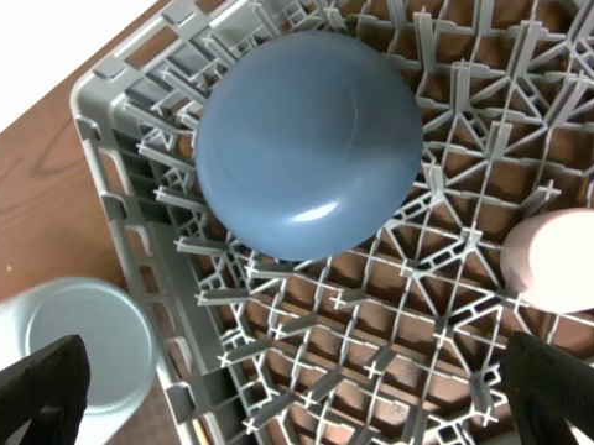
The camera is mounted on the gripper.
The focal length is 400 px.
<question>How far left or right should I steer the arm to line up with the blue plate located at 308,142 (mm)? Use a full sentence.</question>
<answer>To line the gripper up with the blue plate located at 308,142, it needs to move 6 millimeters right.</answer>
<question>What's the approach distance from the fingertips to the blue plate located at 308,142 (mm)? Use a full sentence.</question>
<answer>Projected onto the approach axis, the distance from the fingertips to the blue plate located at 308,142 comes to 224 millimeters.</answer>
